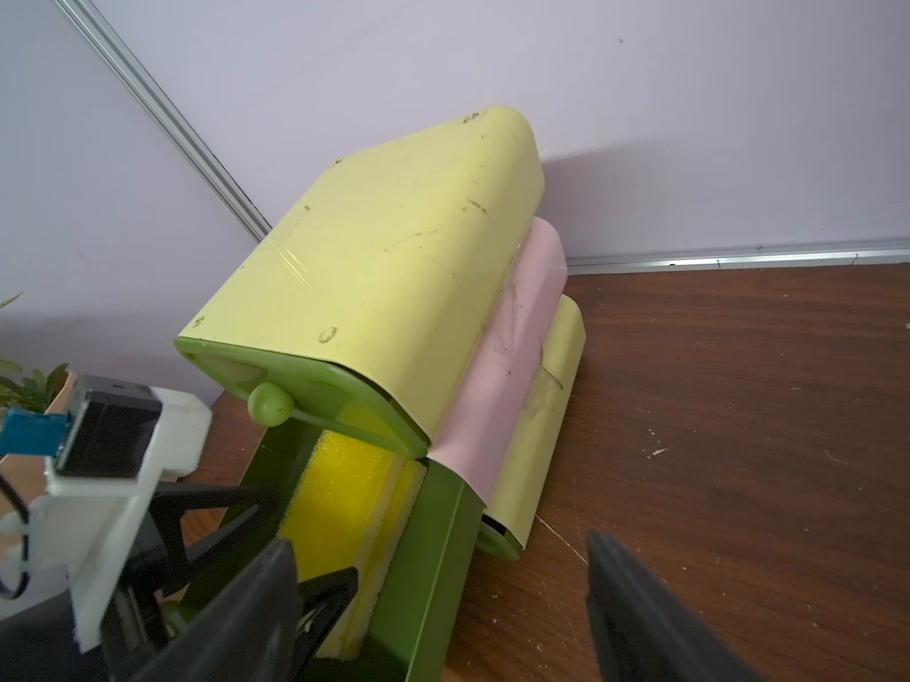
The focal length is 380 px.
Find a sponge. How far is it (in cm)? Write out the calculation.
Location: (343, 489)
Edges: (280, 525), (388, 566)
Span in pixels = √((388 - 280)² + (566 - 525)²) = 116 px
Real span ≈ 7.9 cm
Distance = focal length × real span / span in pixels = 380 × 7.9 / 116 = 25.9 cm
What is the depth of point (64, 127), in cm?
53.2
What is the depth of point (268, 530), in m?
0.280
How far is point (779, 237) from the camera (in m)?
0.341
